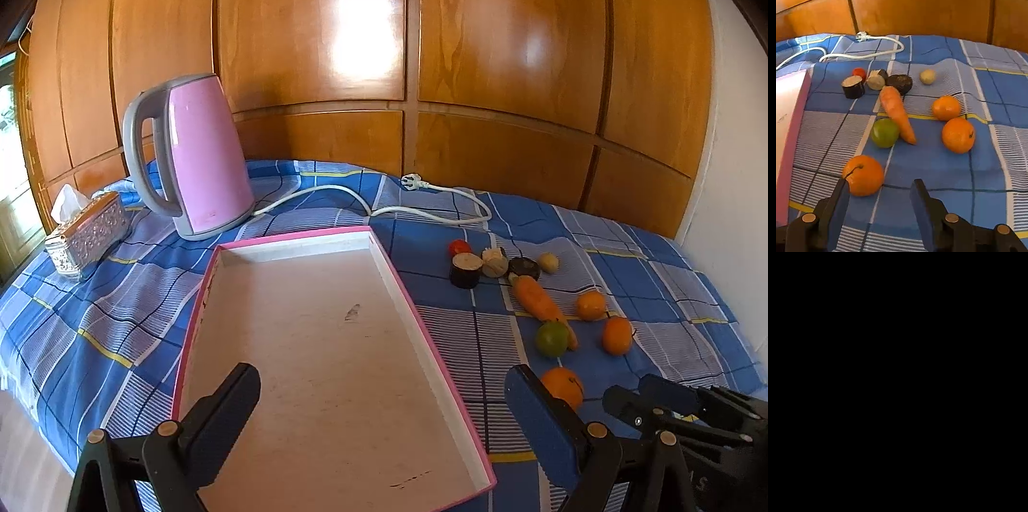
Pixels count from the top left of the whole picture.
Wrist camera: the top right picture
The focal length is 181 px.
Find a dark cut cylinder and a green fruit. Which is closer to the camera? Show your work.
Dark cut cylinder: at (853, 87), depth: about 27.3 cm
Green fruit: at (885, 132), depth: about 19.8 cm
Compare the depths: 19.8 < 27.3
Closer to the camera: green fruit
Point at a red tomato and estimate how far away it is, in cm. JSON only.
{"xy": [859, 72], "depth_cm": 30.8}
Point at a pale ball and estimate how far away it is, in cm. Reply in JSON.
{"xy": [927, 76], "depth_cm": 27.7}
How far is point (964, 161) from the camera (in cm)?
18.1
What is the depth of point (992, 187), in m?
0.151
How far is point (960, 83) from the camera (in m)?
0.257
